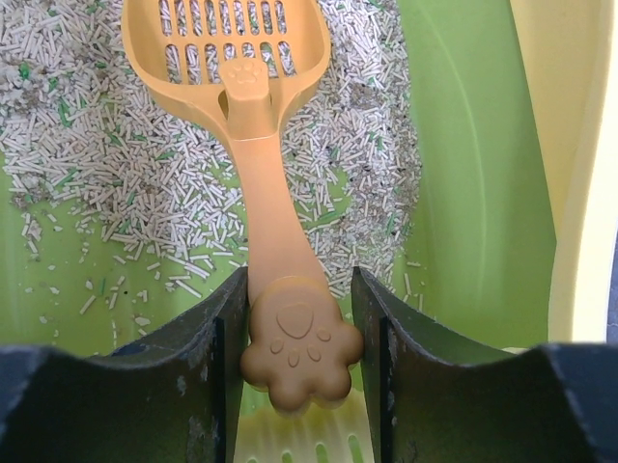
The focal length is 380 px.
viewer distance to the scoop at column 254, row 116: 161 millimetres
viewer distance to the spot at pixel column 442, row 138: 227 millimetres
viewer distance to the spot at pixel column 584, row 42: 120 millimetres
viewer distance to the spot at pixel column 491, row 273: 191 millimetres
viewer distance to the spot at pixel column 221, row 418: 105 millimetres
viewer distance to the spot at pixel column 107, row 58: 207 millimetres
